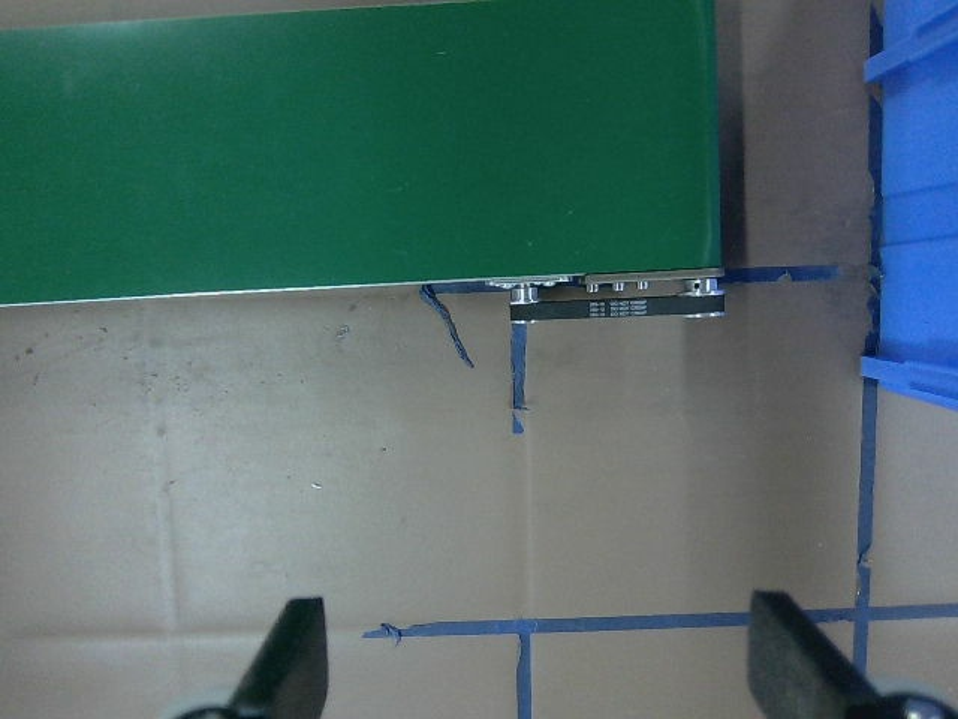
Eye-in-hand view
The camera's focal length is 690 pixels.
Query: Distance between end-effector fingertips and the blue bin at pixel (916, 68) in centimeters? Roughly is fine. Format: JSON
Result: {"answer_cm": 41}
